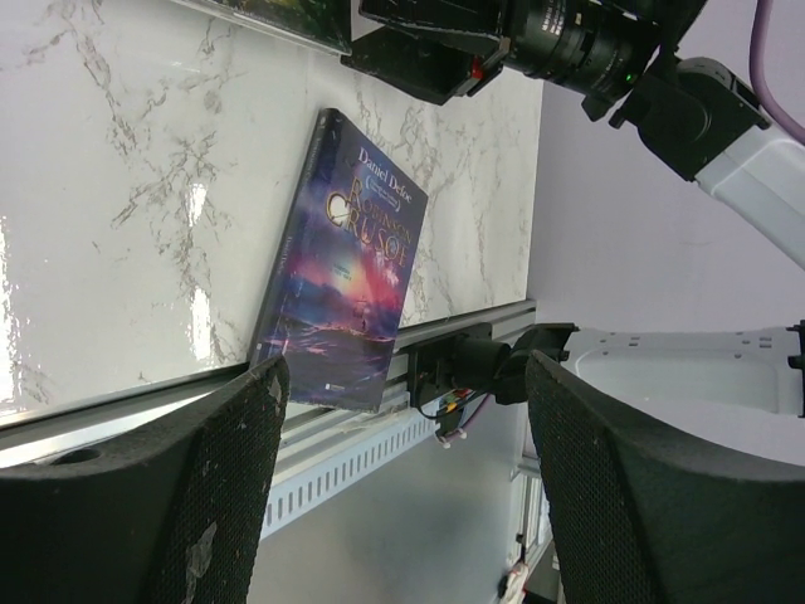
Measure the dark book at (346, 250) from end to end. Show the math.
Actual size: about 21.2 cm
Edge pixels: (309, 403), (372, 144)
Size in the image = sqrt((372 - 309)^2 + (403 - 144)^2) = 267 px
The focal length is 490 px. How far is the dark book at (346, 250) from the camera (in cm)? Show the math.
Depth = focal length * actual size / size in the image = 490 * 21.2 / 267 = 38.9 cm
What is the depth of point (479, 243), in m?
0.640
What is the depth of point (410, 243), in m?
0.466
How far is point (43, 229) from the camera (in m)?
0.232
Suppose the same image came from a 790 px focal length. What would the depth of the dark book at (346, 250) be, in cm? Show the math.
Depth = focal length * actual size / size in the image = 790 * 21.2 / 267 = 62.7 cm
